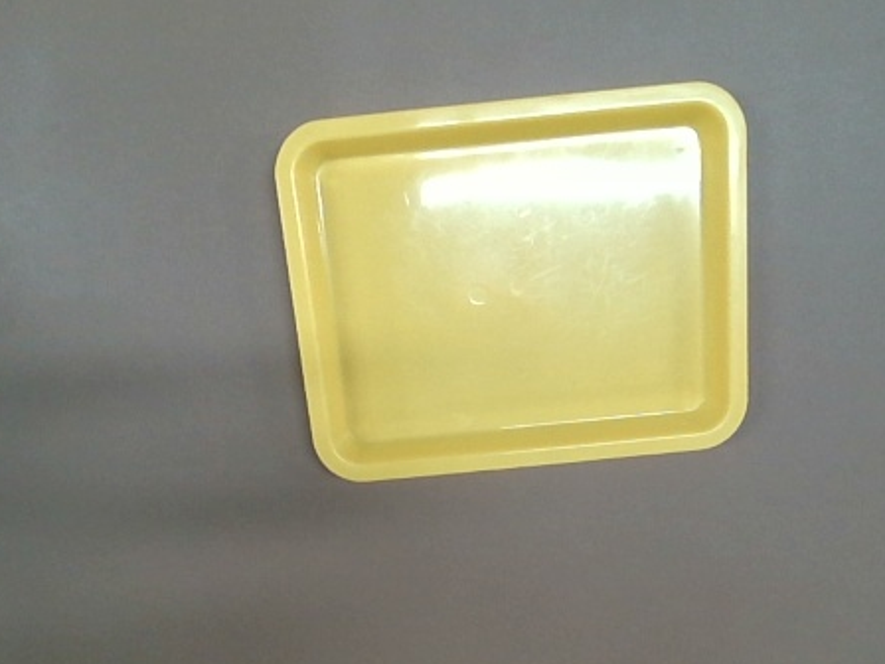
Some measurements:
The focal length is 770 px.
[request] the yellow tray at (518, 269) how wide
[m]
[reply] The yellow tray at (518, 269): about 0.332 m.
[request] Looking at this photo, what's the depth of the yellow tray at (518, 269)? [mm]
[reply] Looks like 581 mm.
